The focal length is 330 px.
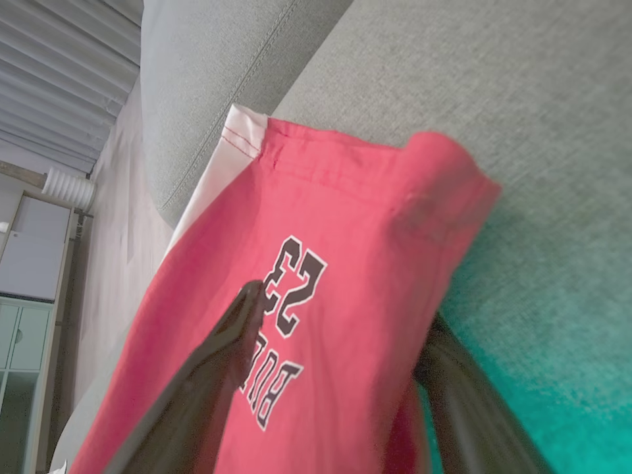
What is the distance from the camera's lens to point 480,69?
10.3cm

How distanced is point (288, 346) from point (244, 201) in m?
0.08

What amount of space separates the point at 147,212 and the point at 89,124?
7.760 ft

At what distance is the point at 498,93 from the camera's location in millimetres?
95

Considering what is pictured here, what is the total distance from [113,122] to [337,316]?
159.49 inches

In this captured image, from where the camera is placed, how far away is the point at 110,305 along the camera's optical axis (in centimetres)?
170.0

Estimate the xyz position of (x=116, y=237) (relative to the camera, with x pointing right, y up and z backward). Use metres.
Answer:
(-1.220, -0.008, -2.006)

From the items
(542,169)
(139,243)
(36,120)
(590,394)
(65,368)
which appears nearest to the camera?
(590,394)

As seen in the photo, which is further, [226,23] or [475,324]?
[226,23]

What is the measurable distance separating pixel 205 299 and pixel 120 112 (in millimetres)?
3885

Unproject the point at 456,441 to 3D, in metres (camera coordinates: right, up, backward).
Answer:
(0.027, -0.040, -0.059)

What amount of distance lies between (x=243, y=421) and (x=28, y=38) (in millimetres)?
3906

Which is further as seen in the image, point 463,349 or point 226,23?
point 226,23

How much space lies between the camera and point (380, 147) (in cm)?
11.0

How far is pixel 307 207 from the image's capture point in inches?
4.94

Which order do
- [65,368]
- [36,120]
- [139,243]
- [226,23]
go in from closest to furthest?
[226,23] → [139,243] → [65,368] → [36,120]

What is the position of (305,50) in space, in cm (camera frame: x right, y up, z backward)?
(-1.1, 19.6, -35.6)

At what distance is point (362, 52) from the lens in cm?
15.8

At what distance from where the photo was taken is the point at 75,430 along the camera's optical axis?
333mm

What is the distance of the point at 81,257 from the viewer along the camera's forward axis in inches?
104.11

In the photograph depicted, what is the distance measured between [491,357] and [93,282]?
254.5 cm

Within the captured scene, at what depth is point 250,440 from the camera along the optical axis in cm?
10.2

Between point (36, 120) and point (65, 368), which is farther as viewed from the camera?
point (36, 120)
